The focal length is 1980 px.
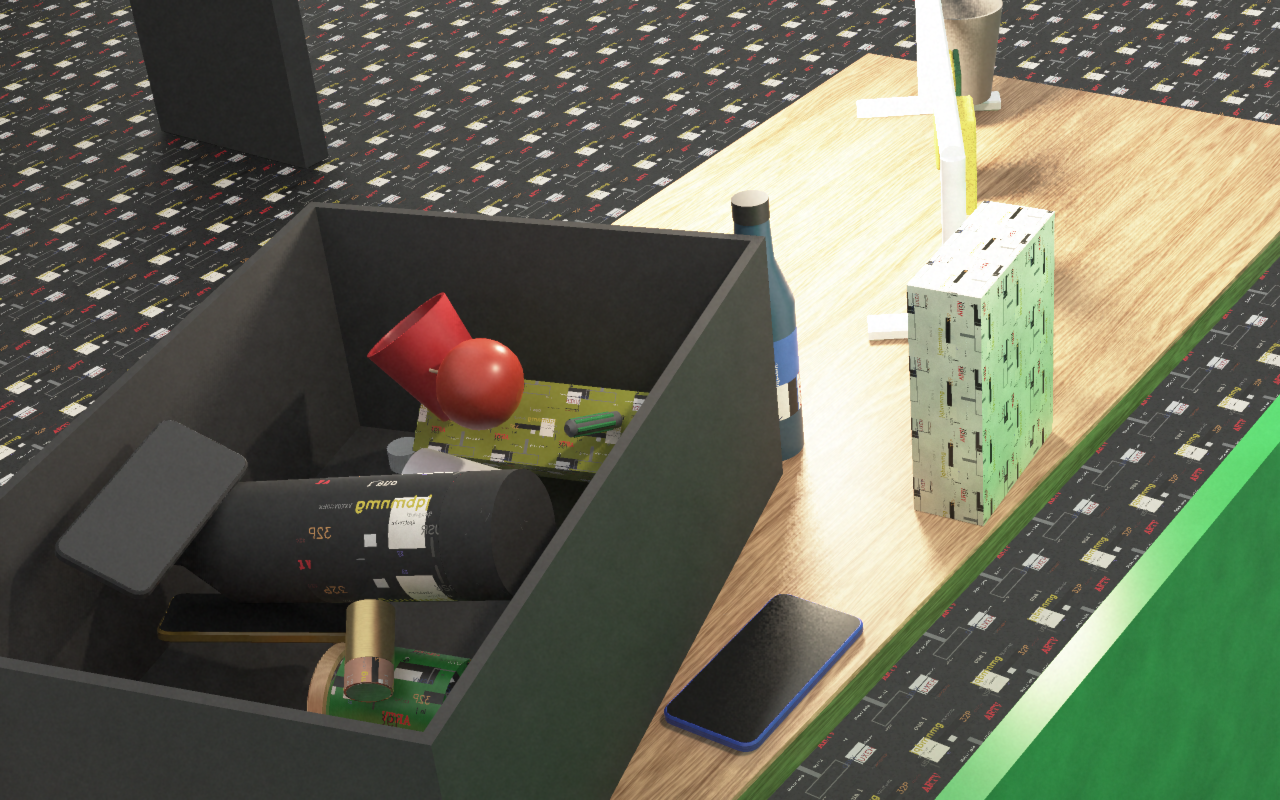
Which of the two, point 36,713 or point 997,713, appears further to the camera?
point 997,713

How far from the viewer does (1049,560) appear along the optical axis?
9.333ft

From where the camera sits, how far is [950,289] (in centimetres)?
145.9

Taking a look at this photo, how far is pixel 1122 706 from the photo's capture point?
1.066 meters

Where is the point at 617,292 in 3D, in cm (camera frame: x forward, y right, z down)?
(159.4, -1.8, -8.6)

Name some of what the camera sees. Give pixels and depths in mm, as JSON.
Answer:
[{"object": "screwdriver", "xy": [593, 424], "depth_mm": 1511}, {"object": "cup", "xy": [421, 349], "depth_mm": 1512}]

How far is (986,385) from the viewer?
1.492 metres

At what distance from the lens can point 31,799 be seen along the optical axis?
1214 mm

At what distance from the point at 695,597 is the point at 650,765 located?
0.151m

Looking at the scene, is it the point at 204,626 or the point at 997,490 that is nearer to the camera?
the point at 204,626

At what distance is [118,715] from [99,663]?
1.018 feet

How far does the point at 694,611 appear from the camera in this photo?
1.459 meters

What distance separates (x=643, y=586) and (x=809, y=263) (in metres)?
0.679

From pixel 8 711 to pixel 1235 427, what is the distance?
7.600ft

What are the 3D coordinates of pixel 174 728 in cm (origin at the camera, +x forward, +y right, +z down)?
(112.8, -26.5, 18.7)

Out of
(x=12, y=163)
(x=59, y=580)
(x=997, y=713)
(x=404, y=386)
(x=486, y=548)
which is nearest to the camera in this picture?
(x=486, y=548)

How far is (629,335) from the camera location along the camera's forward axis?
1.612 metres

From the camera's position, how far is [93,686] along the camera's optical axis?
113.4cm
